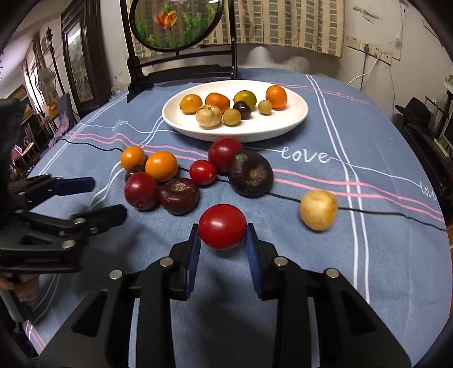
(1) If one arm comes in from the left edge of the photo and another from the right, which arm is farther from the pale yellow round fruit at (318, 207), right or left?
Solution: Left
(2) Which piece, left or right, would the red tomato at (222, 226) land in if the picture were sliced top to bottom at a point between the red tomato at (222, 226) and the pale yellow round fruit at (318, 207)?
Solution: Left
